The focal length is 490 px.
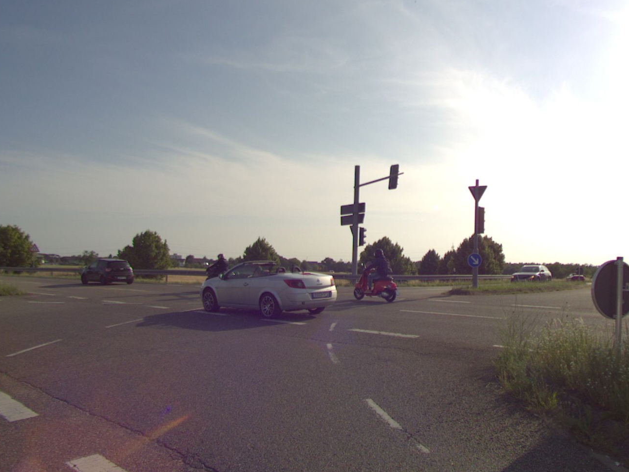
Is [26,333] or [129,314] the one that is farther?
[129,314]

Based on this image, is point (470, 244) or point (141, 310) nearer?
point (141, 310)

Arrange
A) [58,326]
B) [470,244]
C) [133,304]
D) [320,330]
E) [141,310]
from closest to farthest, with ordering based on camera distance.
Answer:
[320,330]
[58,326]
[141,310]
[133,304]
[470,244]

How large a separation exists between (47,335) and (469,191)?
53.5 feet

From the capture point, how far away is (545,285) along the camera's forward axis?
2367 cm

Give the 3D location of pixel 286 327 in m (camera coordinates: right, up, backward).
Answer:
(-0.58, -1.91, -10.46)

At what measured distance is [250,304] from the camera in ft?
40.6

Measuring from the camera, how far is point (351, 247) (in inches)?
1181

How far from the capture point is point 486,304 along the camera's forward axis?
1484cm

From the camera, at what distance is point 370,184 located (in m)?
29.2

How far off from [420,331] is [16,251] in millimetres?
59439

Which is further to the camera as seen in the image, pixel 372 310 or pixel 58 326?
pixel 372 310

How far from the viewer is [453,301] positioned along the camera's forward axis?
16.4m

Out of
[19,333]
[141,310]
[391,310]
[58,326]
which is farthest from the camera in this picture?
[141,310]

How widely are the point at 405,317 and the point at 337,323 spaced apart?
1.80m

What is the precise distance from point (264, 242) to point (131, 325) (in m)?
41.7

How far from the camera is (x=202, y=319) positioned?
40.9ft

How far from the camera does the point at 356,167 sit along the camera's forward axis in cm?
3034

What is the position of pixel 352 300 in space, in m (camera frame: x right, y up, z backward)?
(0.91, -1.45, -11.24)

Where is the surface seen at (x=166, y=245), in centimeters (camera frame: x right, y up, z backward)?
(-1553, -108, -5338)

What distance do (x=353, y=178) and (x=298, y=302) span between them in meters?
20.1

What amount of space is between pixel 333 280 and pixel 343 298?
20.8 inches

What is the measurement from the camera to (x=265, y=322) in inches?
455
